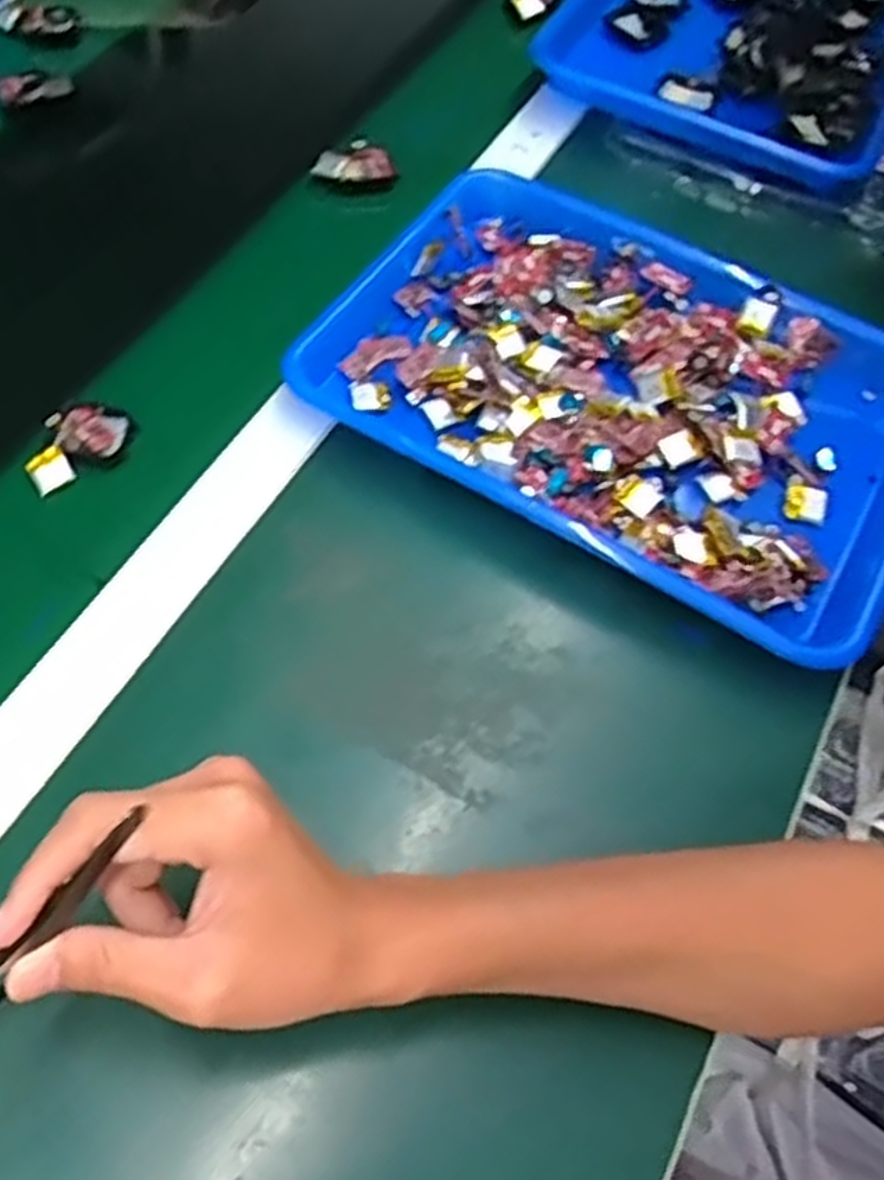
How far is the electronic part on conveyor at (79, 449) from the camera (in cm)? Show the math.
Opposite edges: (25, 472), (133, 420)
True size ≈ 6.6 cm
Apparent size = √((133 − 25)² + (472 − 420)²) = 120 px
Focal length ≈ 990 px
Depth = focal length × true size / apparent size = 990 × 6.6 / 120 = 54.5 cm
